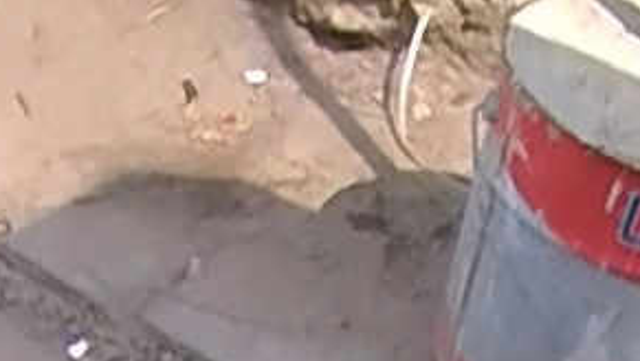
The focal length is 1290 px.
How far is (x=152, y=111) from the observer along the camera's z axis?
1613 millimetres

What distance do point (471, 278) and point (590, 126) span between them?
223 mm

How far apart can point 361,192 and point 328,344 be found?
10.74 inches

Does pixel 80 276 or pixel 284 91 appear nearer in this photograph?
pixel 80 276

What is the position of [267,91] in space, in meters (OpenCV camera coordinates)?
(-0.068, -0.114, 1.642)

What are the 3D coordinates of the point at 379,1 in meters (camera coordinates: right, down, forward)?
(0.075, -0.228, 1.640)

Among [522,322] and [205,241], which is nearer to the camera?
[522,322]

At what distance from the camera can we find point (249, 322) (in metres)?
1.298

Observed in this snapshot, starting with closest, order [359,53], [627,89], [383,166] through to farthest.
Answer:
1. [627,89]
2. [383,166]
3. [359,53]

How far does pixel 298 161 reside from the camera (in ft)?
4.985

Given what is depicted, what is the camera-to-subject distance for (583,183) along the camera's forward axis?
3.127ft

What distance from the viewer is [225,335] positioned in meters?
1.289

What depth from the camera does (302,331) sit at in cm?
126.3

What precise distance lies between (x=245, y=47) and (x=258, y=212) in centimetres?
37.8

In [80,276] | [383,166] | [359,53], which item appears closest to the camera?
[80,276]

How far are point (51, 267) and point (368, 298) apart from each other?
33.5 cm

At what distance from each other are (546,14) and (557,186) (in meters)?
0.171

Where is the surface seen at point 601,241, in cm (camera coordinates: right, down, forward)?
(20.9, 4.5, 96.6)

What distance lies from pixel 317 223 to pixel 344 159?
0.137 metres

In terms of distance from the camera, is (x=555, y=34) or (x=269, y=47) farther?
(x=269, y=47)

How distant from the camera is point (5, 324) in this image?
50.54 inches

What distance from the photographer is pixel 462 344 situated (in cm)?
115.1

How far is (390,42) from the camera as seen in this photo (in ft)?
5.431
